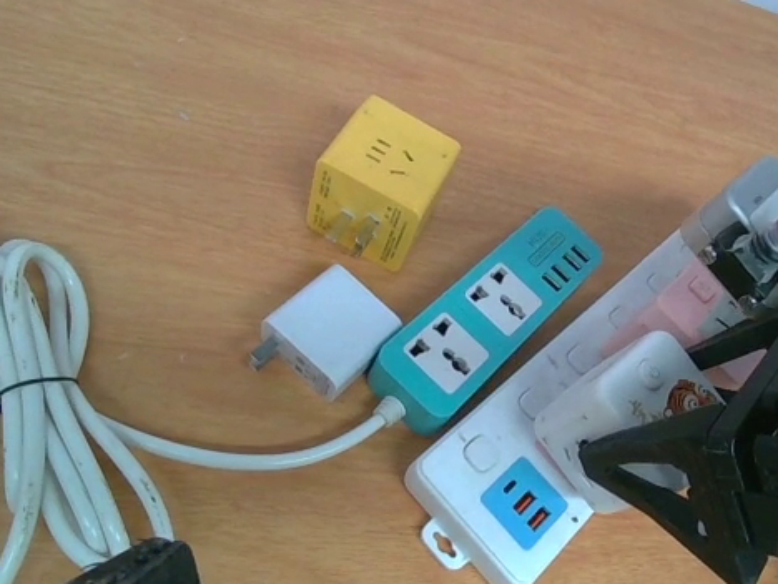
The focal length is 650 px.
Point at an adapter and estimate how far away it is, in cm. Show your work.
Location: (436, 361)
Opposite edges: (453, 286), (515, 348)
Apparent size = sqrt((515 - 453)^2 + (348 - 286)^2) = 88 px
Physical size ≈ 4.7 cm
Distance from the camera = focal length * physical size / apparent size = 650 * 4.7 / 88 = 34.7 cm
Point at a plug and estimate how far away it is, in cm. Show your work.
Location: (379, 177)
Opposite edges: (342, 246), (414, 117)
Apparent size = sqrt((414 - 342)^2 + (246 - 117)^2) = 148 px
Physical size ≈ 8.1 cm
Distance from the camera = focal length * physical size / apparent size = 650 * 8.1 / 148 = 35.6 cm
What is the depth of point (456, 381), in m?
0.326
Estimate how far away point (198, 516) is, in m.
0.290
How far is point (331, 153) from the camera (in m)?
0.325
